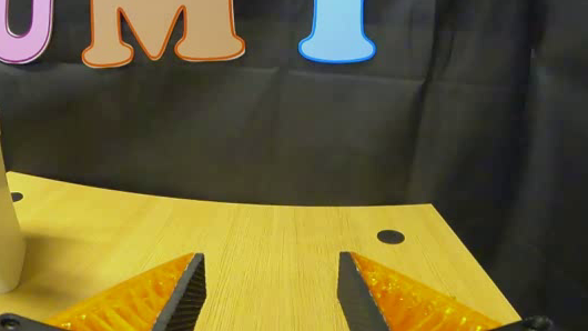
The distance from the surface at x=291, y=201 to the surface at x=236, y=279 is 12 inches.
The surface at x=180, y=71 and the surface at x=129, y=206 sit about 13 inches from each other.
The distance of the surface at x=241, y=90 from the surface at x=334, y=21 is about 10 inches.
